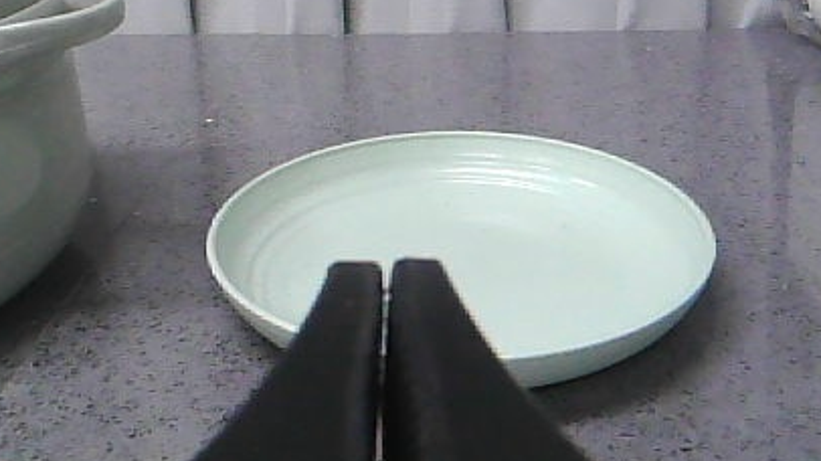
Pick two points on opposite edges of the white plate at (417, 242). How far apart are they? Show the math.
Real size ~ 19.2 cm
Opposite edges: (218, 210), (701, 289)
Apparent size = sqrt((701 - 218)**2 + (289 - 210)**2) = 489 px
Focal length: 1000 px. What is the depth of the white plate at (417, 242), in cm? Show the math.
Distance = focal length * real size / apparent size = 1000 * 19.2 / 489 = 39.3 cm
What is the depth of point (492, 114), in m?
0.604
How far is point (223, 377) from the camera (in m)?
0.351
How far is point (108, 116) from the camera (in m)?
0.619
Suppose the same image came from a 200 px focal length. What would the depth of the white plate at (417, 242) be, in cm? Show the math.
Distance = focal length * real size / apparent size = 200 * 19.2 / 489 = 7.9 cm
